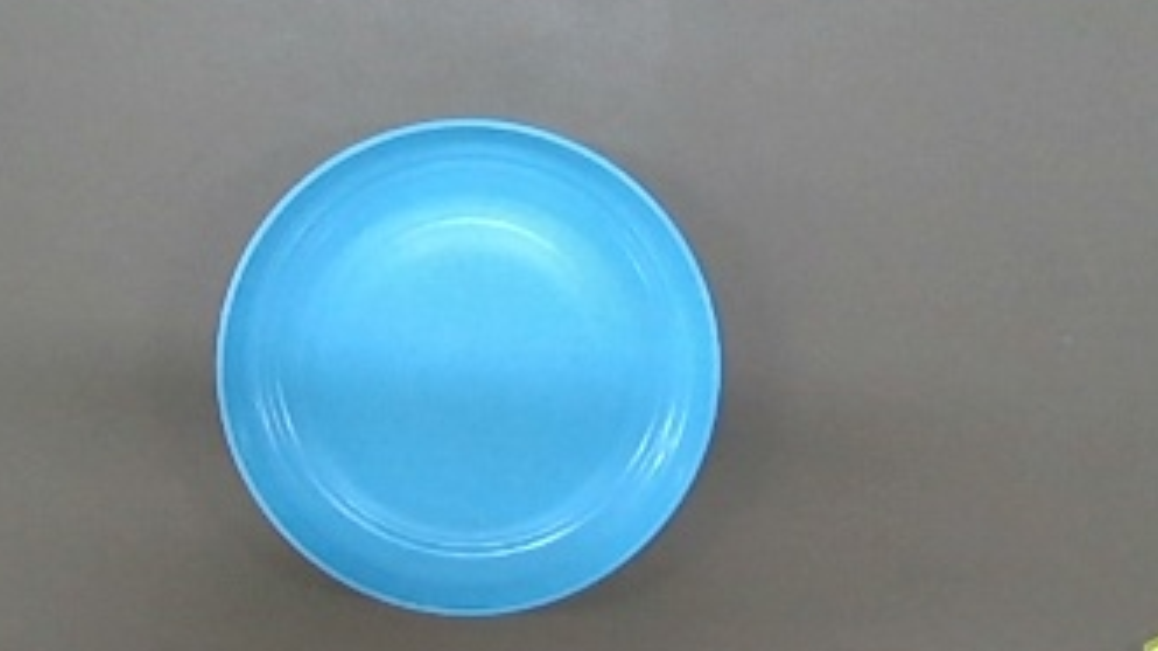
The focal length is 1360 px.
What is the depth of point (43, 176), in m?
0.55
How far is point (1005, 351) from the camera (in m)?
0.56
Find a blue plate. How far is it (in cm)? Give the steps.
Location: (467, 344)
Endpoints: (218, 367), (718, 367)
Size in the image = 718 - 218 = 500 px
Physical size: about 19.6 cm
Distance from the camera = focal length * physical size / size in the image = 1360 * 19.6 / 500 = 53.3 cm
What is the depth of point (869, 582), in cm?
56.7
